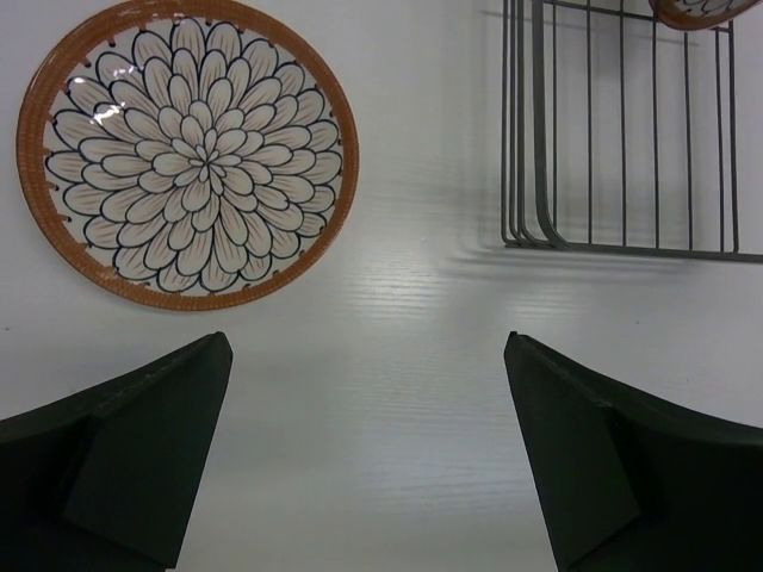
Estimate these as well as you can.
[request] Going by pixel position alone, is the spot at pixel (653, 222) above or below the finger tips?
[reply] above
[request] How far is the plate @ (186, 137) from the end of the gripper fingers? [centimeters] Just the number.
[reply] 24.6
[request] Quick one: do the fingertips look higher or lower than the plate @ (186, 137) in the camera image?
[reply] lower
